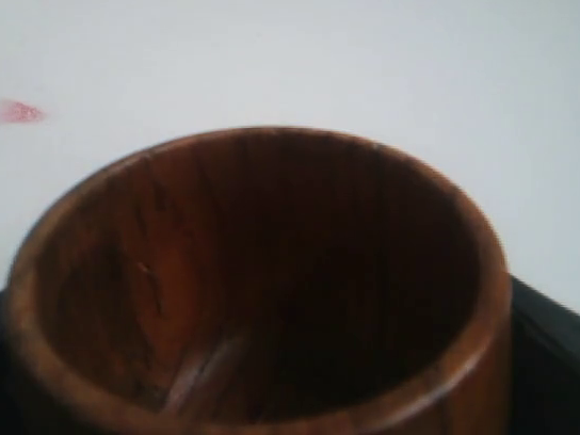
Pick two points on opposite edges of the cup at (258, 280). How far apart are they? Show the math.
Actual span ≈ 7.4 cm
Opposite edges: (9, 280), (510, 280)
Span in pixels = 510 - 9 = 501 px
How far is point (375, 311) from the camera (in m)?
0.11
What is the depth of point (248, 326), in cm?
12.4
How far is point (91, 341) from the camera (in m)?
0.10
